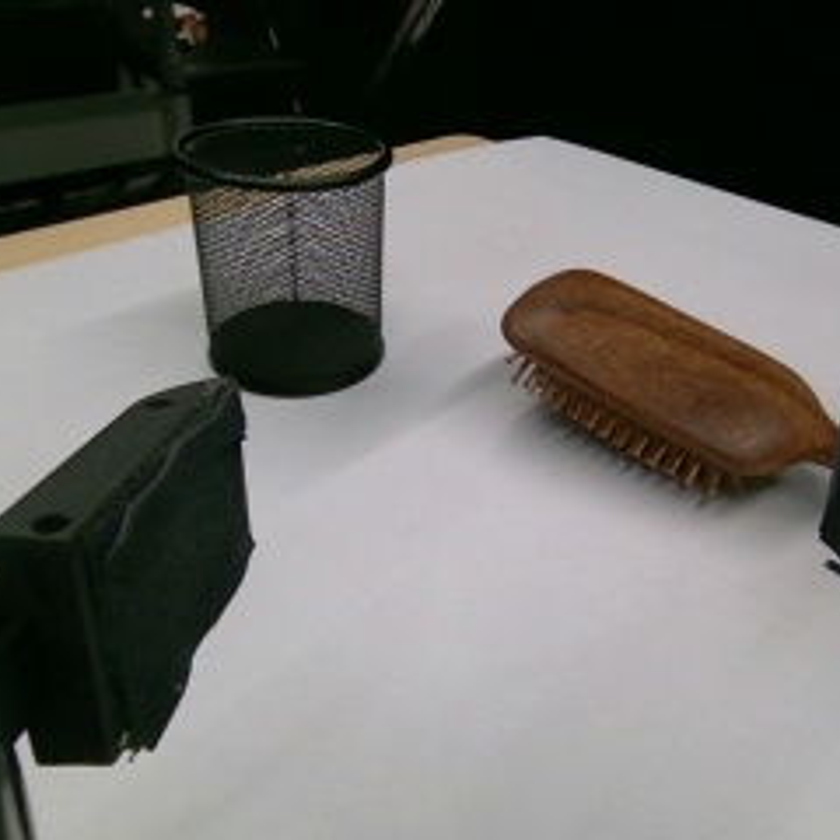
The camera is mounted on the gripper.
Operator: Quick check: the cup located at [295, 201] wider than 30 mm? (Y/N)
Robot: Y
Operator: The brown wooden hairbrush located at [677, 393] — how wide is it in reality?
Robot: 64 mm
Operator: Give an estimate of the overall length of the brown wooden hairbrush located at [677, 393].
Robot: 136 mm
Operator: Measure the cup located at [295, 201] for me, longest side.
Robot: 126 mm
